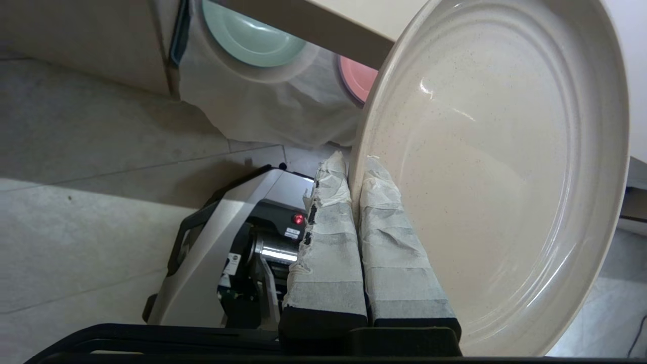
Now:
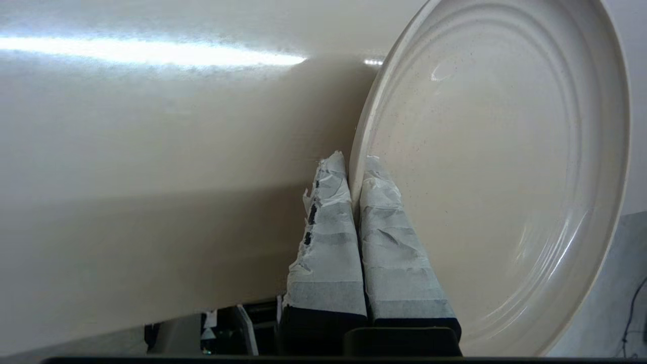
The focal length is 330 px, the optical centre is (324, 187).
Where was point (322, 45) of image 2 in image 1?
out of view
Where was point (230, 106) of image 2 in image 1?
out of view
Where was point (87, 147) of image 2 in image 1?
out of view
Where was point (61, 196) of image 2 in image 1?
out of view
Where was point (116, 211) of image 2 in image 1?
out of view
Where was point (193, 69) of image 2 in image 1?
out of view
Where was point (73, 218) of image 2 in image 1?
out of view
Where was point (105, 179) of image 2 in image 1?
out of view
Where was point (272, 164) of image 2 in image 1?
out of view
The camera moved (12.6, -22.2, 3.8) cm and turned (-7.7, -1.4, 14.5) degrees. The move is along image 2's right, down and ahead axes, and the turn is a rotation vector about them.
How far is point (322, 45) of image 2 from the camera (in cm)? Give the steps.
Same point in image 1: out of view, so can't triangulate
Estimated depth ≈ 20.0 cm
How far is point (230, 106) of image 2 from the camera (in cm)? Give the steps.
Same point in image 1: out of view, so can't triangulate
Estimated depth ≈ 18.3 cm
